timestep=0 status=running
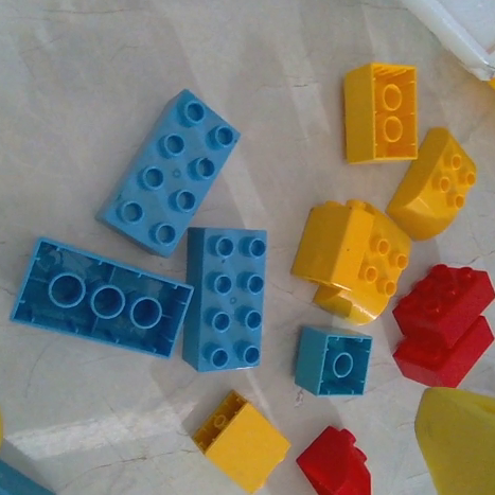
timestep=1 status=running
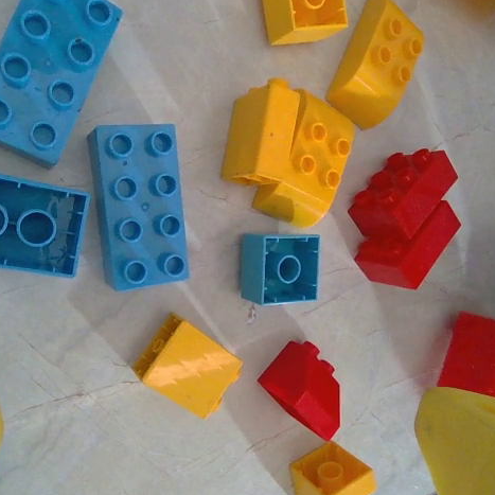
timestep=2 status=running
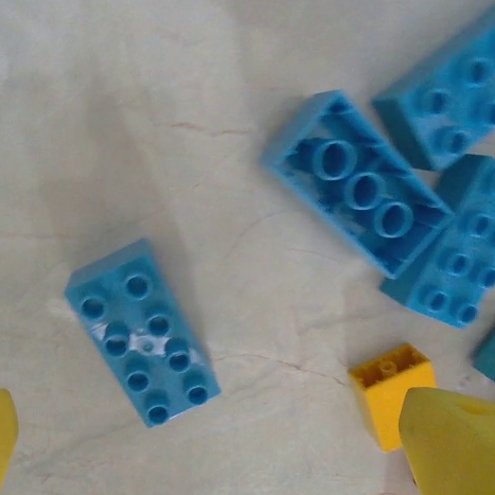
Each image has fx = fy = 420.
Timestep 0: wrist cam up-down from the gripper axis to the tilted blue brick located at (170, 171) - 2.8 cm up
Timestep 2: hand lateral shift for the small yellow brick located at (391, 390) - 7.9 cm right
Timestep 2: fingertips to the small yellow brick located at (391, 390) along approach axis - 6.5 cm
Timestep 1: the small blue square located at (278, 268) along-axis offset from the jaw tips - 9.9 cm
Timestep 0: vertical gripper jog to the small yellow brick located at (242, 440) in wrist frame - 9.4 cm down
